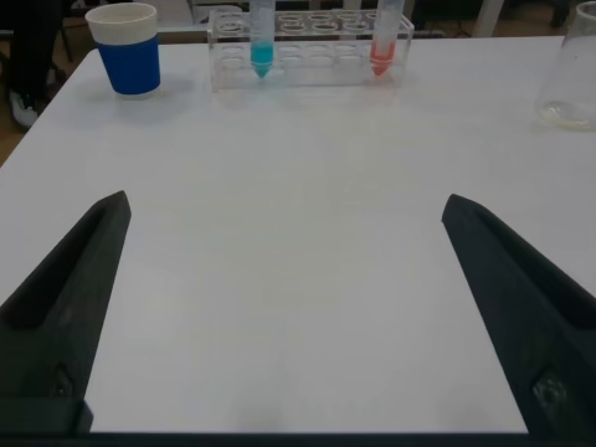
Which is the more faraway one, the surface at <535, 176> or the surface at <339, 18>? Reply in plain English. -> The surface at <339, 18> lies farther out.
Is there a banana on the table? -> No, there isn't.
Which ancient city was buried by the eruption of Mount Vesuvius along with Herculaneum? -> Pompeii
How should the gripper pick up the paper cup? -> Grip it gently around its sides and keep it upright so that it doesn't get crushed or spill.
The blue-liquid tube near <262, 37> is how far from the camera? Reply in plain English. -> Around 45.8 cm.
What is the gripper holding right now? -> The gripper isn't holding anything; its jaws are open and empty.
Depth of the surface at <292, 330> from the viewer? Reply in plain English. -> Looks like 25.5 cm.
